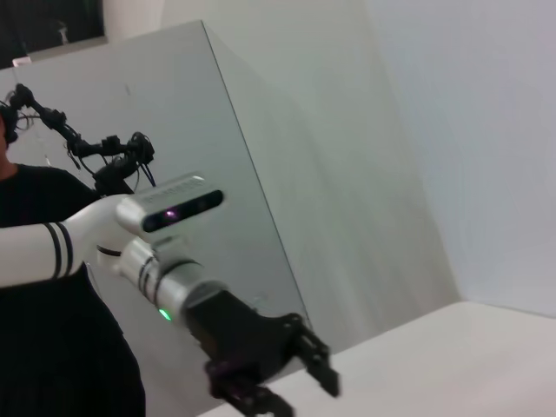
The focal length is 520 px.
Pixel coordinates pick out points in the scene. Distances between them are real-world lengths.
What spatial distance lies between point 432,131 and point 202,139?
1.360m

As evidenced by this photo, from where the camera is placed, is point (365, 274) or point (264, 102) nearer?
point (365, 274)

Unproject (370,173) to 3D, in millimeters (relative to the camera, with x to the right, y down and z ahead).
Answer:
(228, -98, 1378)

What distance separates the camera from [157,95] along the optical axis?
1.997 m

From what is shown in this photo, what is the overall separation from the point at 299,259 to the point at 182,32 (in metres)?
0.990

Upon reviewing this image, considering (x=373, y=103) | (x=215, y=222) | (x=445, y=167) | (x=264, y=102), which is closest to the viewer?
(x=445, y=167)

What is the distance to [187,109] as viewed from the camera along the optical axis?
80.19 inches

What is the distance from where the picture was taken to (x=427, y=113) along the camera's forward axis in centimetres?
82.7

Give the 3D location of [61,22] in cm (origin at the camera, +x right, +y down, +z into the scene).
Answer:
(-221.0, -187.7, 528.4)

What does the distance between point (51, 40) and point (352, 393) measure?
5516mm

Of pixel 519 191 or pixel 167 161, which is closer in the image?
pixel 519 191

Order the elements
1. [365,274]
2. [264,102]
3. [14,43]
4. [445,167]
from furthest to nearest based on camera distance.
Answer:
[14,43] > [264,102] > [365,274] > [445,167]

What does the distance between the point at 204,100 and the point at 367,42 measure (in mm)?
990

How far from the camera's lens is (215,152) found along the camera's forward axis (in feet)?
6.843

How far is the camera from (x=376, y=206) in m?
1.406

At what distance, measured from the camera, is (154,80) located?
6.539 feet

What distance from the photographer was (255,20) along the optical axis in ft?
5.524

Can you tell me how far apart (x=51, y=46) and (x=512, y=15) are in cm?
549.5

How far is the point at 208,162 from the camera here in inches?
81.96

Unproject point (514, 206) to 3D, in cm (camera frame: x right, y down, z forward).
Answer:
(30.6, -0.6, 70.2)

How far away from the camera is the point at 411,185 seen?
1.233 metres

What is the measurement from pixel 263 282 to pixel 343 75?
1096mm

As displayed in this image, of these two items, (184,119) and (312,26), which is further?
(184,119)
